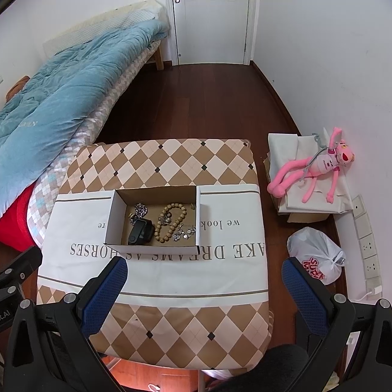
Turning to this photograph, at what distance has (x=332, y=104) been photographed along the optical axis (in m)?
0.65

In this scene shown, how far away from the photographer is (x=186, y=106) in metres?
1.36

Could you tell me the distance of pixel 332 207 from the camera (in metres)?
0.65

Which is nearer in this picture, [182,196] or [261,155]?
[182,196]

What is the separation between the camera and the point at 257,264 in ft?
1.12

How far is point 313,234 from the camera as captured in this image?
67.7cm

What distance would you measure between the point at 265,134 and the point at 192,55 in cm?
146.5

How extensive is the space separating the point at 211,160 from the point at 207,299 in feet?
1.09

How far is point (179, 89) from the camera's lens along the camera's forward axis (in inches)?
59.58

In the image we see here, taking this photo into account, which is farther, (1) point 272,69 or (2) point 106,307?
(1) point 272,69

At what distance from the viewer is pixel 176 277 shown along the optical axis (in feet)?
1.11

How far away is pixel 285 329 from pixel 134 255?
733 millimetres

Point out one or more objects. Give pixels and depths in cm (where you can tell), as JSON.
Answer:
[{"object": "pink plush toy", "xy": [317, 169], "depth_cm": 69.1}, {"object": "open cardboard box", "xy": [115, 214], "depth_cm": 36.1}, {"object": "black watch", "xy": [141, 231], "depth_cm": 33.6}, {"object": "closed door", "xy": [212, 30]}, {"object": "wooden bead bracelet", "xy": [173, 223]}, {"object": "silver chain", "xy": [141, 209]}]

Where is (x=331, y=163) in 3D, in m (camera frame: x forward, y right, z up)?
(0.635, 0.574, 0.147)

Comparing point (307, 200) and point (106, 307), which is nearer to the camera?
point (106, 307)

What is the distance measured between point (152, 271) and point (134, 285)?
0.05m

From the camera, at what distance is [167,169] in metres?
0.47

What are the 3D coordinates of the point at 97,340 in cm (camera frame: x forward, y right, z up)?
(26.5, -21.7, -30.5)
